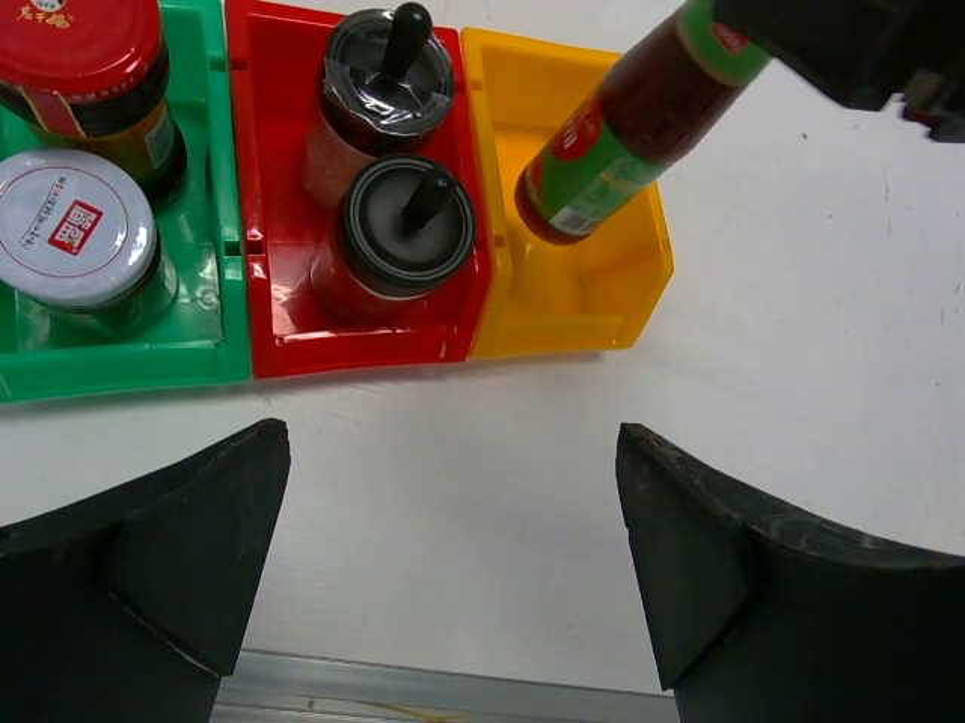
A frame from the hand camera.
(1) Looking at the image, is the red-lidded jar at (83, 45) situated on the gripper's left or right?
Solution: left
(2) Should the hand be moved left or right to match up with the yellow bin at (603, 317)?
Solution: right
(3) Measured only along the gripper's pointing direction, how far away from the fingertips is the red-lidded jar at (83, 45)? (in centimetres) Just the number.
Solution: 12.8
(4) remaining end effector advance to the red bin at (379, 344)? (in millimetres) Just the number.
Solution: 131
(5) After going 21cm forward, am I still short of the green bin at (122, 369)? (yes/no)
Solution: No.
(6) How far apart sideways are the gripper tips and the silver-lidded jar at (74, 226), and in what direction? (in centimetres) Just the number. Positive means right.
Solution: -14.9
